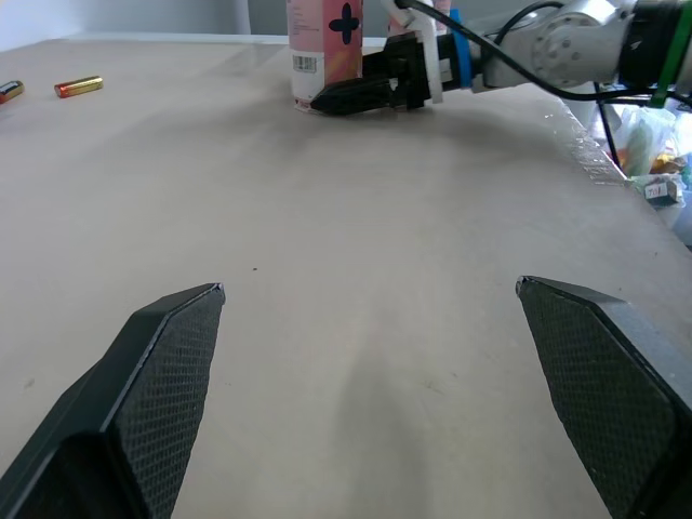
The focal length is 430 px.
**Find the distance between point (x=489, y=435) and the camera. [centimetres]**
~14.6 centimetres.

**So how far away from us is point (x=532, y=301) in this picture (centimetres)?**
~9.9 centimetres.

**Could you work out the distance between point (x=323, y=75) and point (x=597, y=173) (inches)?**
~10.1 inches.

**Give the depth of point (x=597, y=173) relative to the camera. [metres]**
~0.323 metres.

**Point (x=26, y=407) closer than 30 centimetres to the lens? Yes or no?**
Yes.

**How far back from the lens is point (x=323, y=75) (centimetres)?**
~40.8 centimetres.

